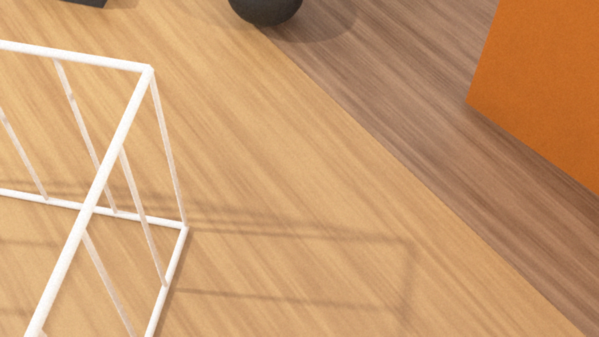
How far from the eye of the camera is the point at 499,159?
501 millimetres

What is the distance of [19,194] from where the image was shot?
0.469 m

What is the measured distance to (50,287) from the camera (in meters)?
0.264

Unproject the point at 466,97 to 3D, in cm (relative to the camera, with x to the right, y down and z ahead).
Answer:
(13.0, -5.5, 52.8)

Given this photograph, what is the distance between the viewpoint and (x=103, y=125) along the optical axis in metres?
0.511

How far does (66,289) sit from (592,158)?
364mm

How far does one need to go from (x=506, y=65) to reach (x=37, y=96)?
35.3cm

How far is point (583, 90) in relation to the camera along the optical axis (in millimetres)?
440

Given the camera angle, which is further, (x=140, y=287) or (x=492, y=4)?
(x=492, y=4)

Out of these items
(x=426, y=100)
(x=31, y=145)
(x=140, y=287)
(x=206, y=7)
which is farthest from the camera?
(x=206, y=7)

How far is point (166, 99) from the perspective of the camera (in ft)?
1.730

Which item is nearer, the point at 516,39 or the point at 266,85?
the point at 516,39

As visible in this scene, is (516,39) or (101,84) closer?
(516,39)

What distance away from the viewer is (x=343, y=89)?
53.7cm

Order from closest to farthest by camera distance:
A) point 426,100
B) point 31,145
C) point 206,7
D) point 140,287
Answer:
point 140,287 < point 31,145 < point 426,100 < point 206,7

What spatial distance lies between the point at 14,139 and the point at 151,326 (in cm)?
14.1

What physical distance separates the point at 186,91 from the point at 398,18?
7.64 inches

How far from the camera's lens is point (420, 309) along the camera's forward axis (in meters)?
0.433

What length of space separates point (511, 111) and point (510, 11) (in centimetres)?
8.4

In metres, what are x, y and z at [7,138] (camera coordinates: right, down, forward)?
(-0.216, -0.023, 0.503)

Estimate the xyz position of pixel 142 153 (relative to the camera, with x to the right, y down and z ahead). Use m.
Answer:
(-0.116, -0.011, 0.498)

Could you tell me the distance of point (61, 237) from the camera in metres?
0.457

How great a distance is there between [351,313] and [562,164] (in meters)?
0.195
